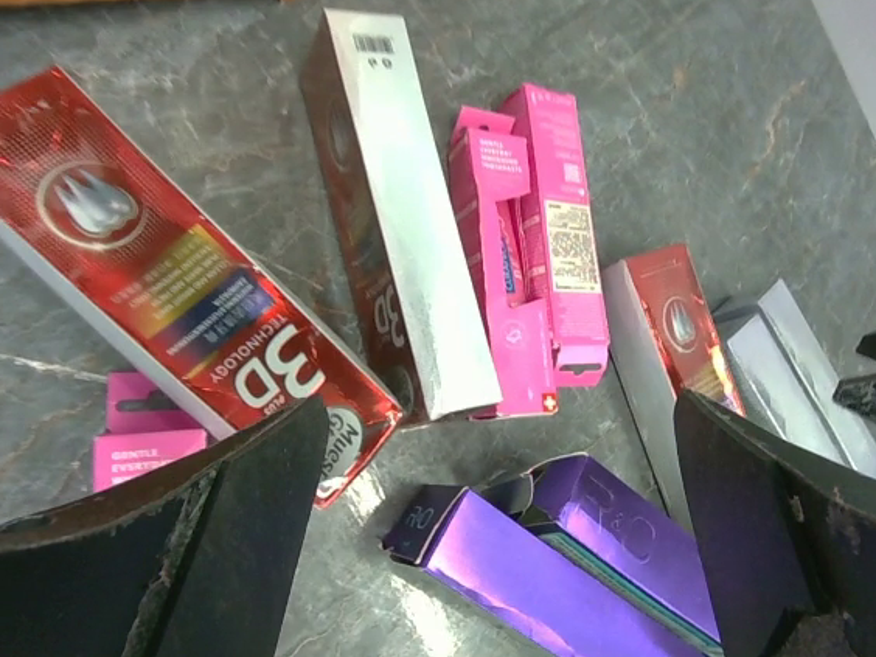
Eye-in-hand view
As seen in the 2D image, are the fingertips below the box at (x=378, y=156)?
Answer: Yes.
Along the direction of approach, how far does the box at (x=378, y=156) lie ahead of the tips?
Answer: 15.5 cm.
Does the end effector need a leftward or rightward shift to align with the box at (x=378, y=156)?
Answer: Left.
